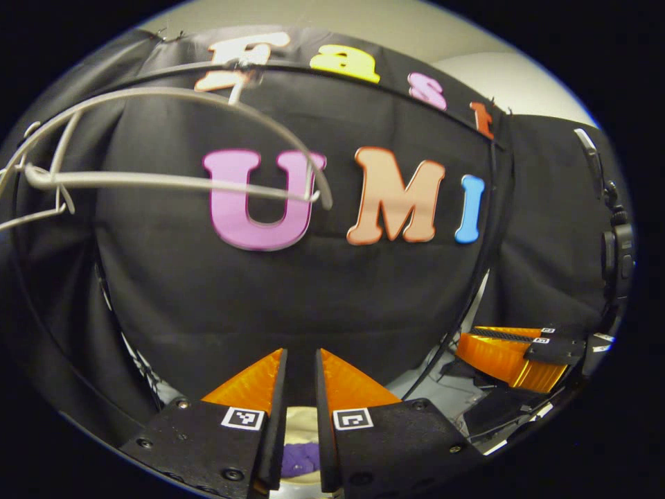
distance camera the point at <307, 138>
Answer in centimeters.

The point at <307, 138> lies at roughly 29.1 centimeters from the camera.

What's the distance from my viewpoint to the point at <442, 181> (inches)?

The point at <442, 181> has a depth from the camera of 15.4 inches.

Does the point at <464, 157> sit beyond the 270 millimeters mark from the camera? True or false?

true

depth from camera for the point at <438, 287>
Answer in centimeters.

The point at <438, 287> has a depth from the camera of 50.3 centimeters.

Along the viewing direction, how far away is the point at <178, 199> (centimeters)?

From the lens, the point at <178, 199> is about 27.7 centimeters away.

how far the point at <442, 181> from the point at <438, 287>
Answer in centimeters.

Taking depth into account, the point at <442, 181> and the point at <438, 287> are 28.7 centimeters apart.

